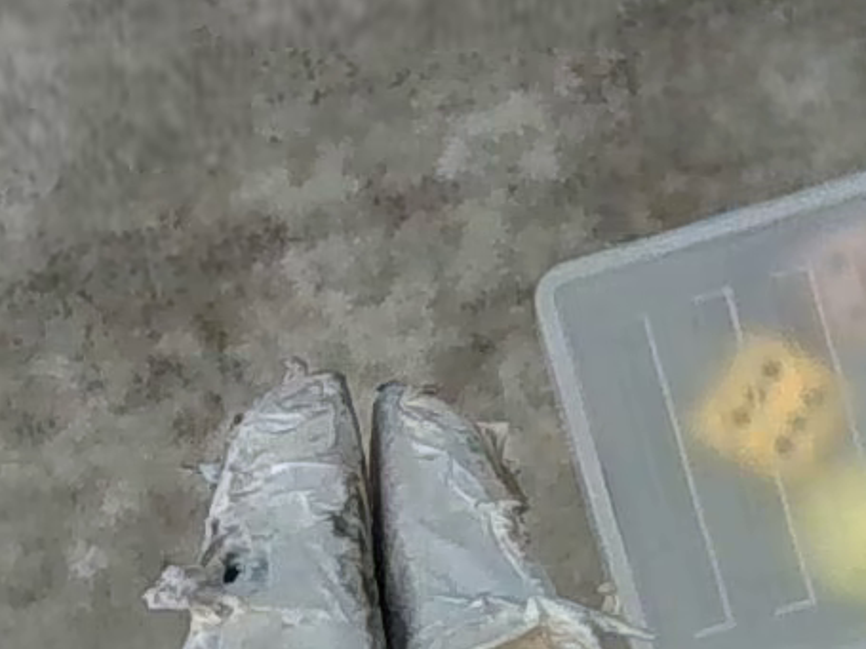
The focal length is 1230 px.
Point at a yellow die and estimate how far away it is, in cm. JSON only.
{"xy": [771, 406], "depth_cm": 50.0}
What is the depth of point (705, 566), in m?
0.513
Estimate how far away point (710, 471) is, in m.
0.507
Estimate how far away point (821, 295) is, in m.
0.488
